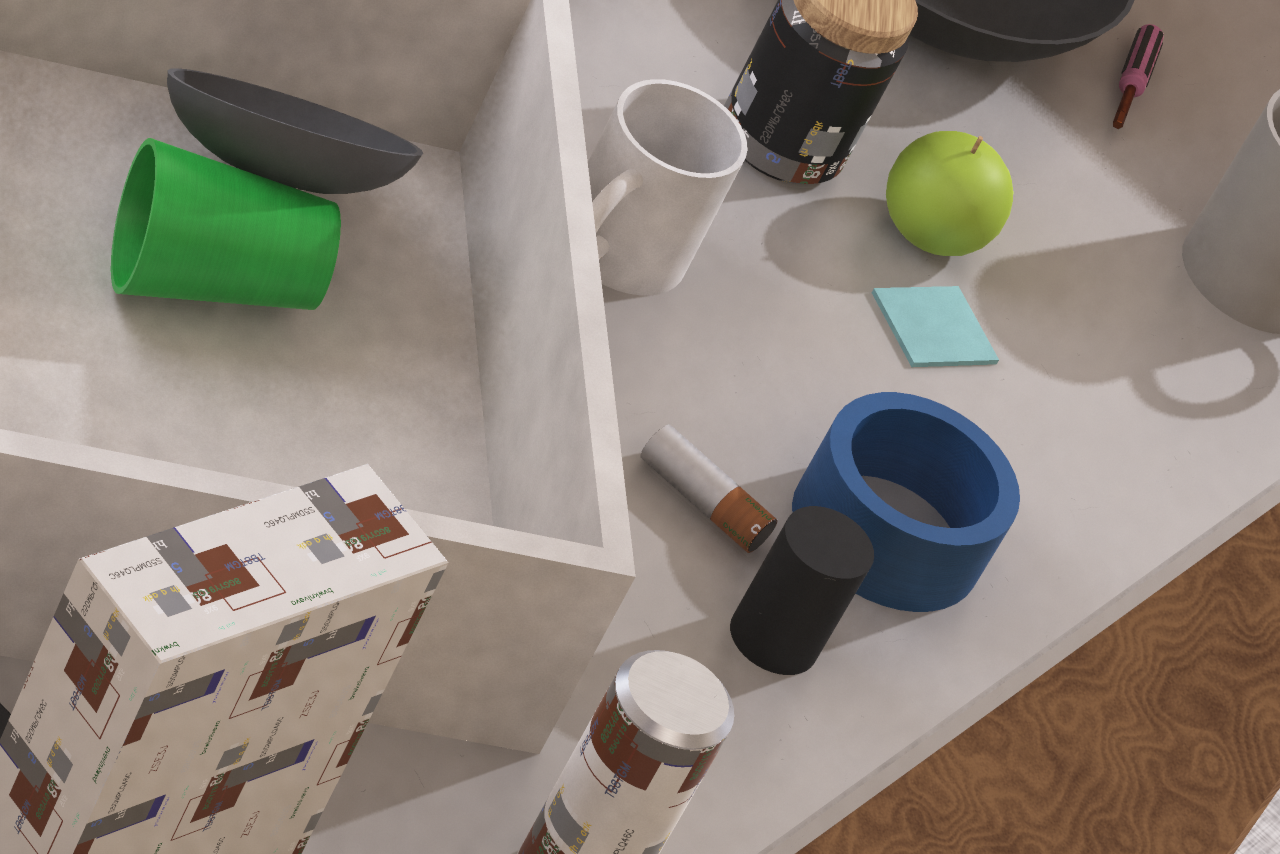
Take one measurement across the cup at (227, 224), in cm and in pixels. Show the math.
Real size ≈ 6.2 cm
Opposite edges: (215, 301), (237, 169)
Size in pixels = sqrt((237 - 215)^2 + (301 - 169)^2) = 134 px
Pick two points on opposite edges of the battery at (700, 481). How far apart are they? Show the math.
Real size ≈ 7.3 cm
Opposite edges: (651, 437), (765, 539)
Size in pixels = sqrt((765 - 651)^2 + (539 - 437)^2) = 153 px
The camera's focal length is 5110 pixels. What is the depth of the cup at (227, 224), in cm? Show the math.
Distance from the camera = focal length * real size / size in pixels = 5110 * 6.2 / 134 = 236.4 cm
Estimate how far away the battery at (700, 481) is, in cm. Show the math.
Distance from the camera = focal length * real size / size in pixels = 5110 * 7.3 / 153 = 243.8 cm
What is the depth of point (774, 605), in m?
2.330
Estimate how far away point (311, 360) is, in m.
2.380
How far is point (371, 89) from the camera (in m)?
2.490
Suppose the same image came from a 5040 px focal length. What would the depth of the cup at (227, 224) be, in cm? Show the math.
Distance from the camera = focal length * real size / size in pixels = 5040 * 6.2 / 134 = 233.2 cm
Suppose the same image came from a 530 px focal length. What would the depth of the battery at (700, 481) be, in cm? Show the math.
Distance from the camera = focal length * real size / size in pixels = 530 * 7.3 / 153 = 25.3 cm
